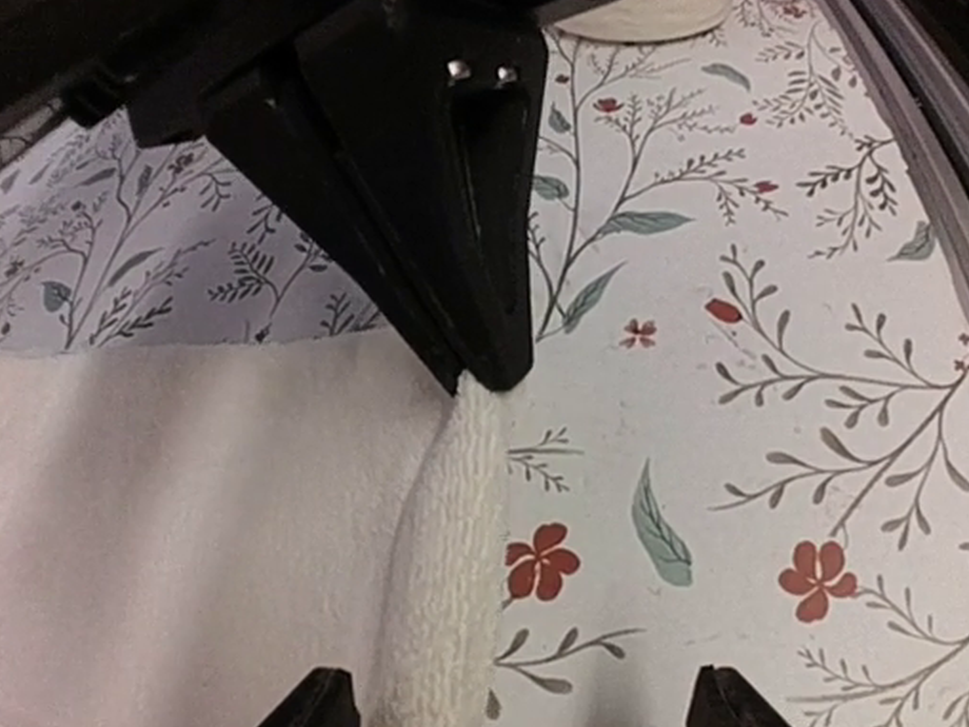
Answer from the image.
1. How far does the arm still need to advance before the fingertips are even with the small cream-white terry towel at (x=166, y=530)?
For the fingertips to be even with the small cream-white terry towel at (x=166, y=530), the arm must advance 2.3 inches.
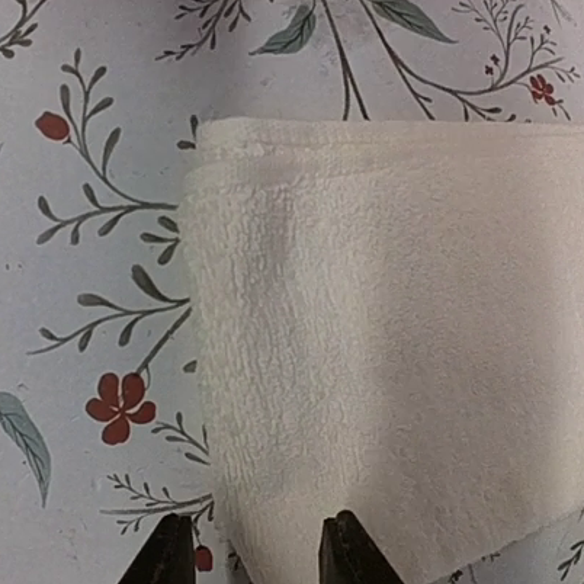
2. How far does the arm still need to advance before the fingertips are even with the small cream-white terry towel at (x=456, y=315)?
For the fingertips to be even with the small cream-white terry towel at (x=456, y=315), the arm must advance 2.0 inches.
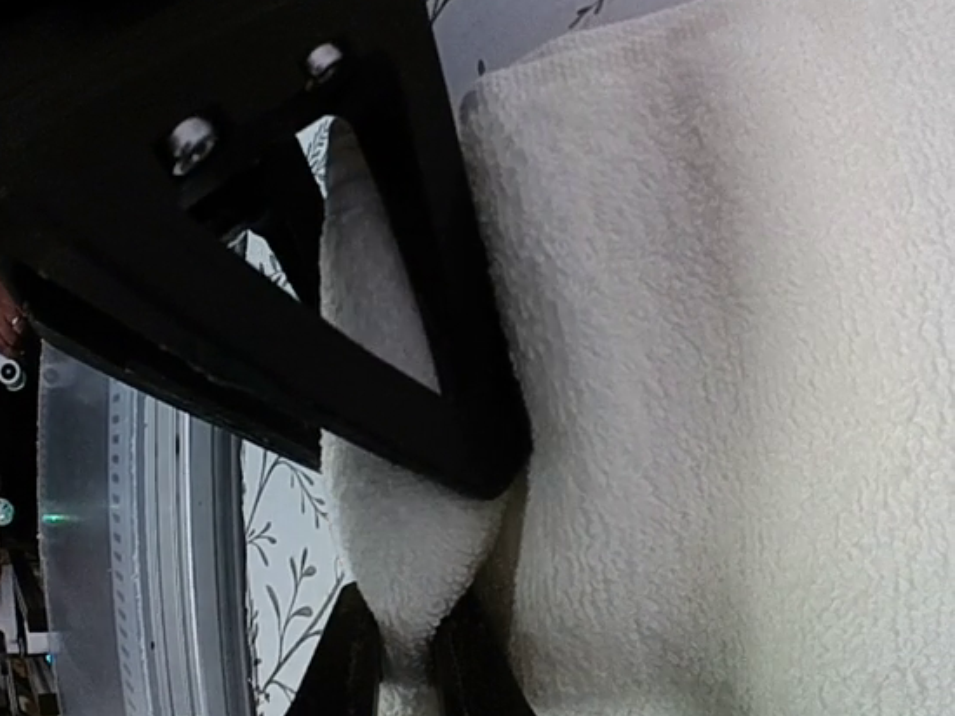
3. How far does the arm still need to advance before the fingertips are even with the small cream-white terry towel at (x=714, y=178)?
For the fingertips to be even with the small cream-white terry towel at (x=714, y=178), the arm must advance 0.4 inches.
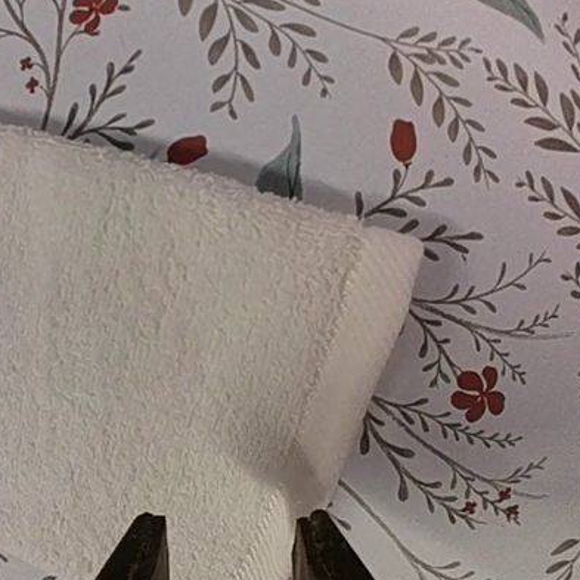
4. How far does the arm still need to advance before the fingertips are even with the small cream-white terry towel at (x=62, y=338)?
For the fingertips to be even with the small cream-white terry towel at (x=62, y=338), the arm must advance 1.6 inches.
